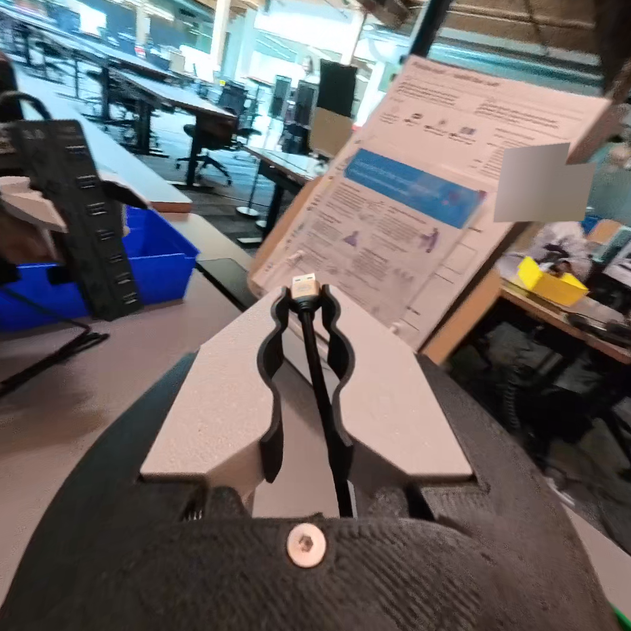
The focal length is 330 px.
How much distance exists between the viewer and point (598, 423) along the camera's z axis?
2158 mm

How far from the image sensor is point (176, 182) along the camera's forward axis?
343.9 cm

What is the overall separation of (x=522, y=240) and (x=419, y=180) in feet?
3.994

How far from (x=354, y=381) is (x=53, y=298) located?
517mm

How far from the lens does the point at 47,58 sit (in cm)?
444.6

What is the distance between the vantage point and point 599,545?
0.474 metres

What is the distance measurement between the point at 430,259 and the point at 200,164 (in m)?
4.407

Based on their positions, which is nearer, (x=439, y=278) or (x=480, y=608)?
(x=480, y=608)

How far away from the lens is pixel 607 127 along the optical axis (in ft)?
1.301

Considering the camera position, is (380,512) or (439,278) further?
(439,278)

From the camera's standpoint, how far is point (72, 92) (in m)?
4.236

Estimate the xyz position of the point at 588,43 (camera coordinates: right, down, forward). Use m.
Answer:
(3.930, -3.924, 4.859)

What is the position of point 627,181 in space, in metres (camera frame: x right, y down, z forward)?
(4.551, -1.959, 4.930)

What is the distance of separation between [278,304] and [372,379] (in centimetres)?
4.8

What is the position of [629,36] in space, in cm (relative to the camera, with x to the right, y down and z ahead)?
(356.8, -317.7, 385.7)

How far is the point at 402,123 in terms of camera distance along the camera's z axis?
498mm

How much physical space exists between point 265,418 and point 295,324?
1.314 feet

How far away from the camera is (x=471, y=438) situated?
0.233 ft

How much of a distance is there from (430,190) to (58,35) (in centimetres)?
582.3
